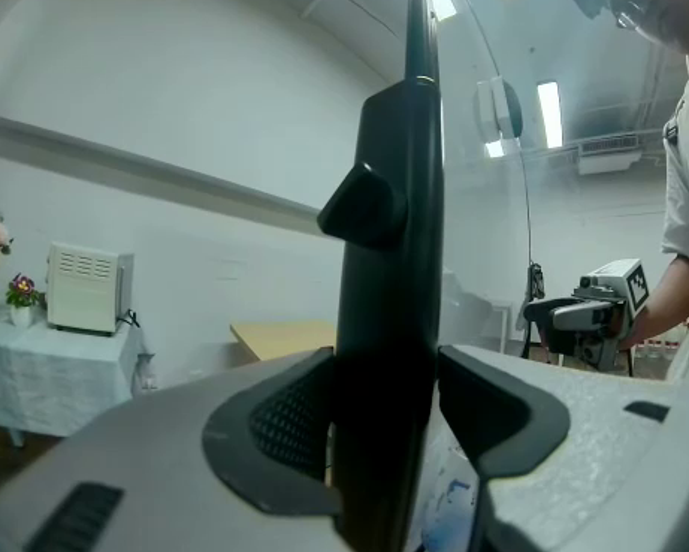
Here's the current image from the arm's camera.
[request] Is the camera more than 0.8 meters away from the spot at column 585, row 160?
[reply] yep
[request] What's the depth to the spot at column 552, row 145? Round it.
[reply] 1.8 meters
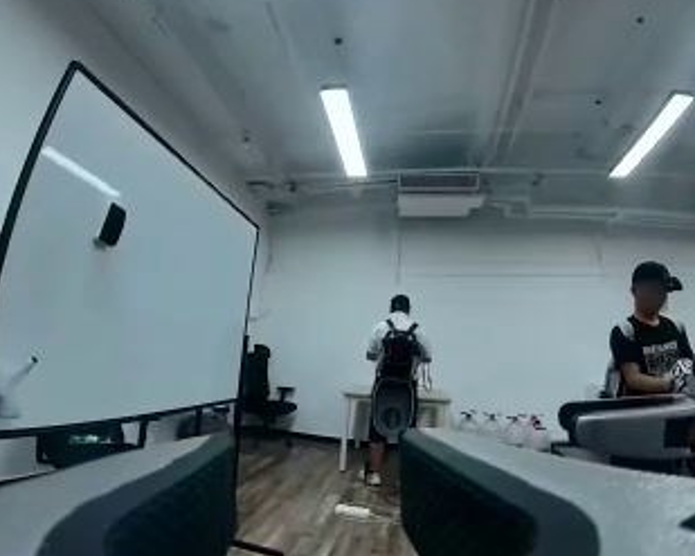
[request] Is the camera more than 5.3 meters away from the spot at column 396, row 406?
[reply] nope
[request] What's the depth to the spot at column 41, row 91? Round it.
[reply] 1.4 meters
